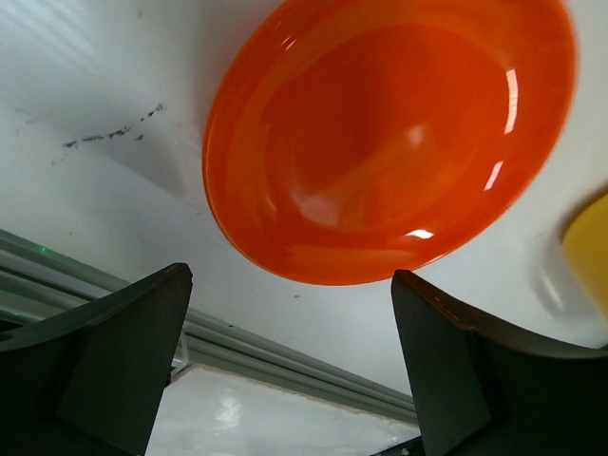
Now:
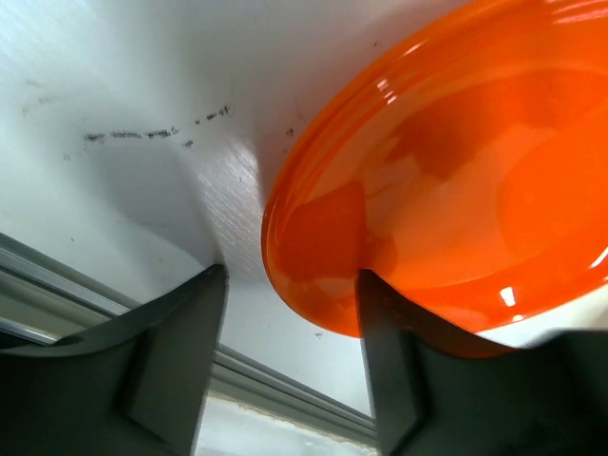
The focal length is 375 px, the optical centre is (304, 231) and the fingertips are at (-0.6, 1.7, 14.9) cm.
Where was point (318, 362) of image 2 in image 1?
[308, 326]
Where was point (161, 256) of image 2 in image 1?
[143, 238]
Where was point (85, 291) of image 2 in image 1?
[71, 278]
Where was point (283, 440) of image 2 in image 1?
[300, 416]
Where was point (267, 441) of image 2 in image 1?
[286, 419]
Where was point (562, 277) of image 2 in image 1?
[471, 206]
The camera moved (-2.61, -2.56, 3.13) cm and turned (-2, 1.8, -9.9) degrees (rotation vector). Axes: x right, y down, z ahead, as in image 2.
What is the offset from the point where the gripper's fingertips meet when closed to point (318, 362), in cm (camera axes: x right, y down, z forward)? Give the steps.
In image 1: (308, 326)
Lens distortion: small
Without the rotation = (308, 326) rotated by (2, -1.8, 9.9) degrees = (281, 311)
Parallax in y = 311 − 362 = -51 px
Pixels from centre = 311 − 231 = 80 px
Depth = (focal length × move down − pixels from centre × move ahead) / parallax = (375 × (-2.56) − 80 × 3.13) / (-51) = (-960 − 250.4) / (-51) = -1210.4 / (-51) = 23.7 cm
Right of the camera = (x − centre x) × depth / focal length = (318 − 304) × 23.7 / 375 = 0.9 cm
Down from the camera = (y − centre y) × depth / focal length = (362 − 231) × 23.7 / 375 = 8.3 cm
Offset = (right, down, depth) − fingertips = (0.9, 8.3, 23.7) − (-0.6, 1.7, 14.9) = (1.5, 6.6, 8.8) cm
Between the fingers? no
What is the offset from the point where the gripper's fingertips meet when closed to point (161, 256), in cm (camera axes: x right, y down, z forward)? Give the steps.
In image 1: (143, 238)
Lens distortion: small
Without the rotation = (143, 238) rotated by (2, -1.8, 9.9) degrees = (131, 196)
Parallax in y = 196 − 256 = -60 px
Pixels from centre = 196 − 231 = -35 px
Depth = (focal length × move down − pixels from centre × move ahead) / parallax = (375 × (-2.56) − (-35) × 3.13) / (-60) = (-960 − (-109.55)) / (-60) = -850.45 / (-60) = 14.2 cm
Right of the camera = (x − centre x) × depth / focal length = (161 − 304) × 14.2 / 375 = -5.4 cm
Down from the camera = (y − centre y) × depth / focal length = (256 − 231) × 14.2 / 375 = 0.9 cm
Offset = (right, down, depth) − fingertips = (-5.4, 0.9, 14.2) − (-0.6, 1.7, 14.9) = (-4.8, -0.8, -0.7) cm
Between the fingers? maybe
